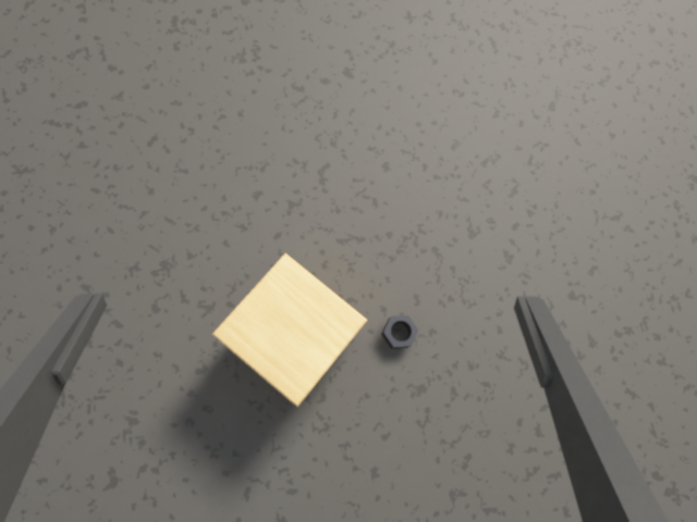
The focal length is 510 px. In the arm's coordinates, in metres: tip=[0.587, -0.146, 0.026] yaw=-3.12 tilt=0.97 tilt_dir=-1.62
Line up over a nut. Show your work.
Nut: at (407, 324)
Where the gripper would land if lowered vertically: (303, 344)
Offset right in the picture: about 0.054 m
Offset up in the picture: about 0.016 m
Picture right, in the arm's axes = (cos(yaw), sin(yaw)) = (cos(-3.12), sin(-3.12)) = (-1.000, -0.022)
Picture up, in the arm's axes = (-sin(yaw), cos(yaw)) = (0.022, -1.000)
Move = offset right * picture right + offset up * picture up = 0.054 * (-1.000, -0.022) + 0.016 * (0.022, -1.000) = (-0.054, -0.017) m
New position = tip + move = (0.587, -0.146) + (-0.054, -0.017) = (0.533, -0.163) m
Distance to move = sqrt((-0.054)^2 + (-0.017)^2) = 0.057 m
Lined up before the move (within 0.02 m)? 0.057 >= 0.02, so no
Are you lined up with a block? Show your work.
Block: at (290, 328)
Where the gripper would land if lowered vertically: (303, 344)
Offset right in the picture: about -0.006 m
Offset up in the picture: about 0.006 m
Picture right, in the arm's axes = (cos(yaw), sin(yaw)) = (cos(-3.12), sin(-3.12)) = (-1.000, -0.022)
Picture up, in the arm's axes = (-sin(yaw), cos(yaw)) = (0.022, -1.000)
Move = offset right * picture right + offset up * picture up = -0.006 * (-1.000, -0.022) + 0.006 * (0.022, -1.000) = (0.006, -0.006) m
New position = tip + move = (0.587, -0.146) + (0.006, -0.006) = (0.593, -0.152) m
Distance to move = sqrt(0.006^2 + (-0.006)^2) = 0.008 m
Lined up (within 0.02 m)? 0.008 < 0.02, so yes
